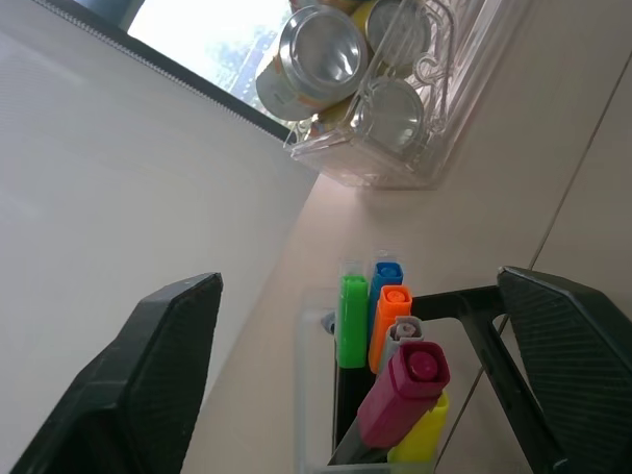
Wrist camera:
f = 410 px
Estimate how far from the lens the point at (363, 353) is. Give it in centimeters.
around 13.5 centimetres
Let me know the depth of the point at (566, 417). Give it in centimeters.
around 7.4 centimetres
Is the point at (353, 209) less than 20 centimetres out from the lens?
no
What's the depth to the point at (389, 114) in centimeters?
around 27.5 centimetres
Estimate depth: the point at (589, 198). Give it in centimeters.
around 15.6 centimetres
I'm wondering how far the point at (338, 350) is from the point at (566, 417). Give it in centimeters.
around 7.5 centimetres
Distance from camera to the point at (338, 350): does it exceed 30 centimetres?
no
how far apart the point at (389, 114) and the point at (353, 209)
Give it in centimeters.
around 10.4 centimetres
